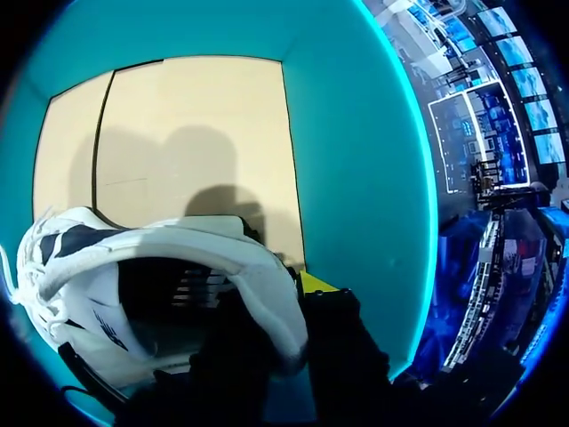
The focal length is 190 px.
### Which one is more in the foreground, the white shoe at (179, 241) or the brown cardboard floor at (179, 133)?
the white shoe

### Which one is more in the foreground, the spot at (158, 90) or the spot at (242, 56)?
the spot at (158, 90)

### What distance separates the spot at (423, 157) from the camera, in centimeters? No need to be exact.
7 cm

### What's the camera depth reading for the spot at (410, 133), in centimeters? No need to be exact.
7 cm

